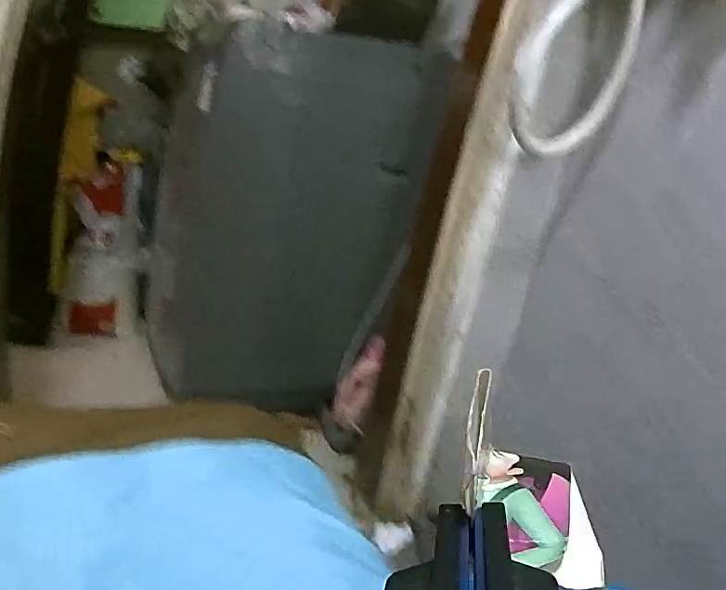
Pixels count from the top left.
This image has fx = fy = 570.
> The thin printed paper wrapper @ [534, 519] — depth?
Around 12 cm.
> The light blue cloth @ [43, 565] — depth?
Around 20 cm.
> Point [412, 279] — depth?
Around 95 cm.
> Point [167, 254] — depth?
Around 126 cm.
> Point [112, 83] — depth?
Around 142 cm.
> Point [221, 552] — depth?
Around 21 cm.
